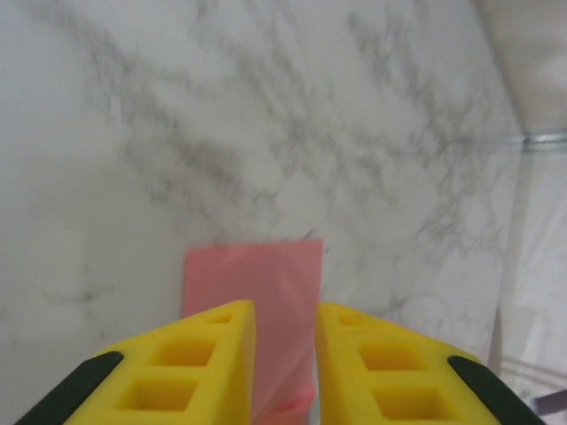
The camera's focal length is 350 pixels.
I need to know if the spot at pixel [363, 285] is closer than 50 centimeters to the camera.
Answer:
yes
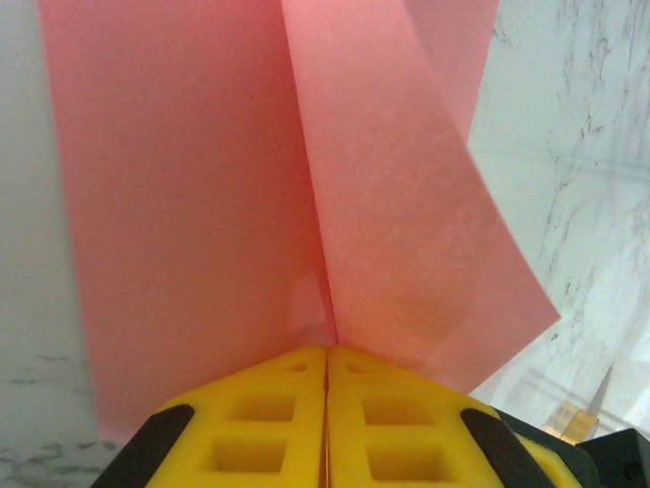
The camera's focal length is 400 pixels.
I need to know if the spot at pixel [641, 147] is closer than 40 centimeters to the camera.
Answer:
yes
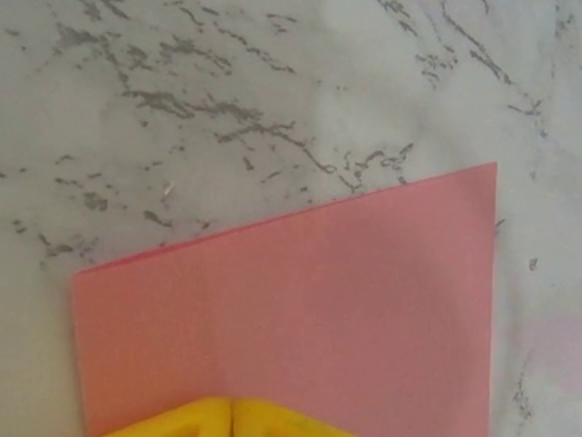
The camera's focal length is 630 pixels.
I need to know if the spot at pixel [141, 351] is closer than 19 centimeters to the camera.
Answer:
yes
